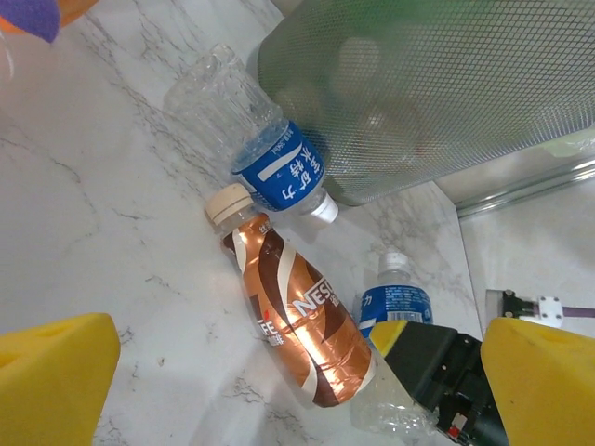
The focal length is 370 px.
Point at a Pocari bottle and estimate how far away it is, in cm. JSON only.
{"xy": [218, 101], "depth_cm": 24.1}
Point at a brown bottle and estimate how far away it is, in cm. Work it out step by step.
Position in the image: (302, 318)
Edge pixels: (219, 191), (353, 395)
Span in the image = sqrt((353 - 219)**2 + (395 - 191)**2) = 244 px
Actual span ~ 16.2 cm
Depth = focal length * actual span / span in the image = 370 * 16.2 / 244 = 24.6 cm
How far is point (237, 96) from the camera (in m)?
0.246
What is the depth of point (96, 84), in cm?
23.1
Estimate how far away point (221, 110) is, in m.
0.243
